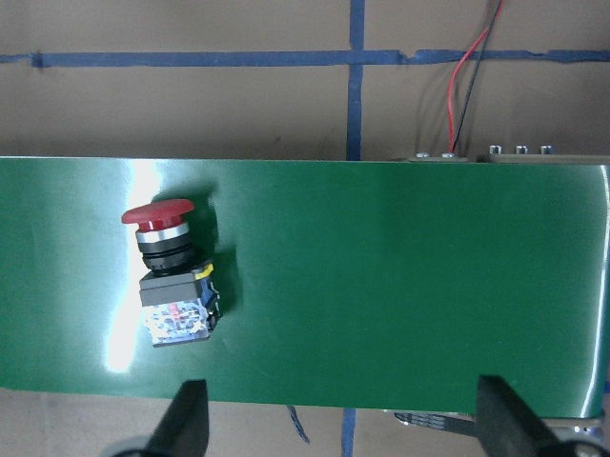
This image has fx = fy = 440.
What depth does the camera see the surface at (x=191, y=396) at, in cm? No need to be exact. 13 centimeters
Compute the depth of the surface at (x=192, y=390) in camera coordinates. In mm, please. 135 millimeters
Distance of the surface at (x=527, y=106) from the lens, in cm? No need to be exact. 31 centimeters
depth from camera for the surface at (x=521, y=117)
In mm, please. 311 millimeters
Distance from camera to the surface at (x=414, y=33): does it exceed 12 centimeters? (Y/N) Y
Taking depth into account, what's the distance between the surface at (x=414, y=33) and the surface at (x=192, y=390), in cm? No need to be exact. 28 centimeters
